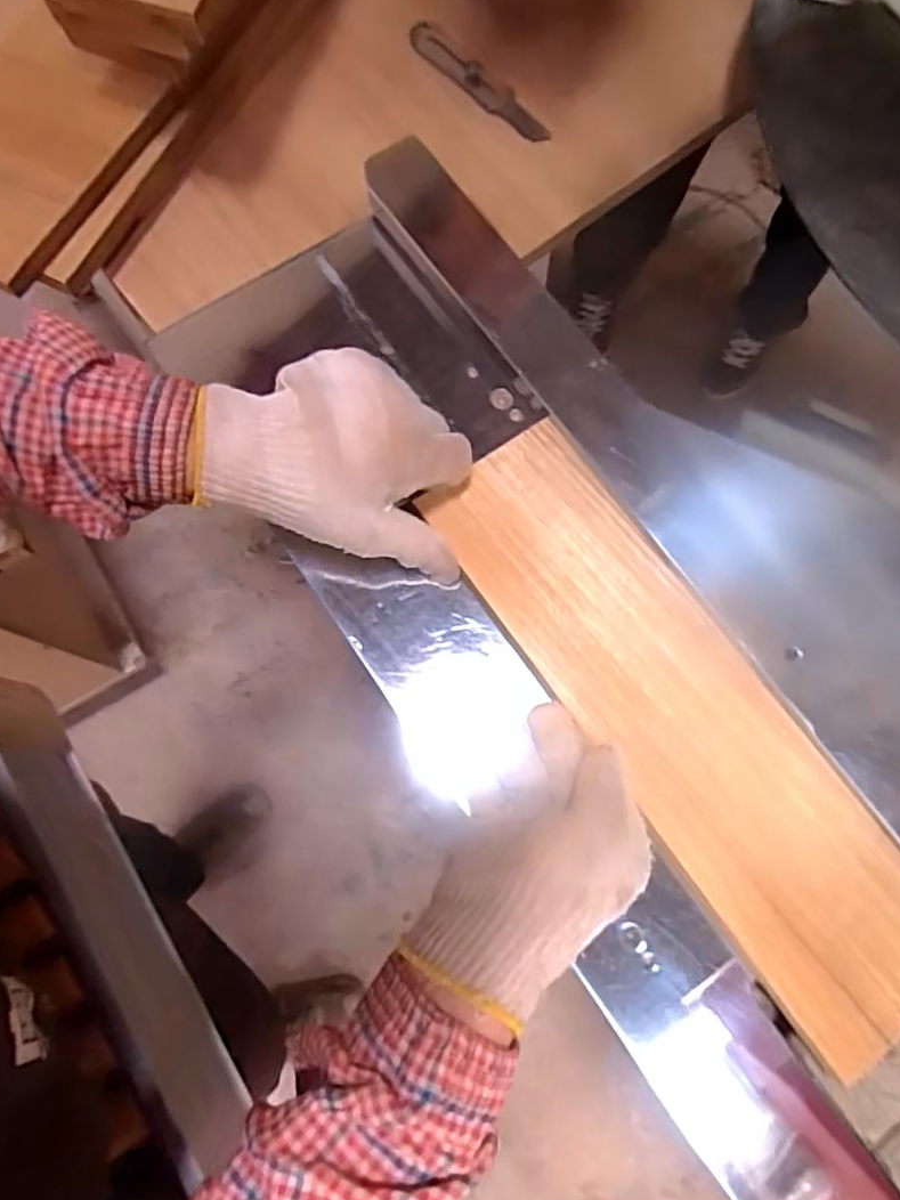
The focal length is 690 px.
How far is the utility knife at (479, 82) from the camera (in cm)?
60.8
